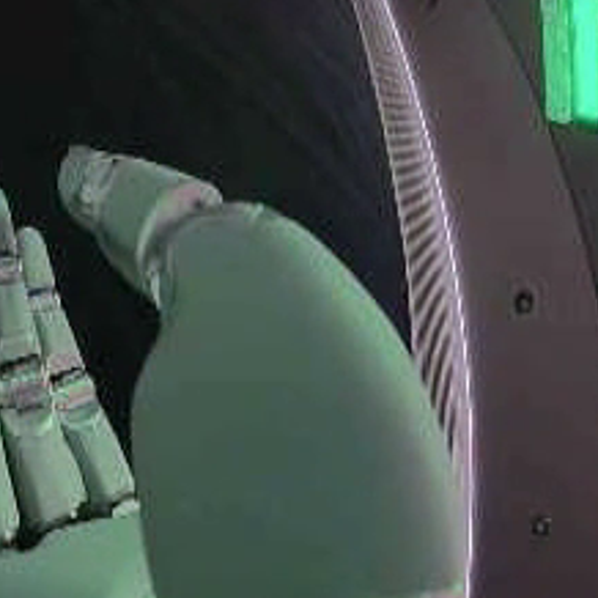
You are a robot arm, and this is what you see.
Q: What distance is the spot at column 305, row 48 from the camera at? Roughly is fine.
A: 149 cm
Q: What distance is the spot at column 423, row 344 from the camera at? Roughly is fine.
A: 167 cm
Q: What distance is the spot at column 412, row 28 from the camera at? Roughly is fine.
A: 191 cm
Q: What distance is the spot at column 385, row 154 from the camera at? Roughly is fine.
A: 190 cm
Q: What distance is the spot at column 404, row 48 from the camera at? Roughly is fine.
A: 195 cm
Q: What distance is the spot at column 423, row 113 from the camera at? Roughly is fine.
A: 184 cm
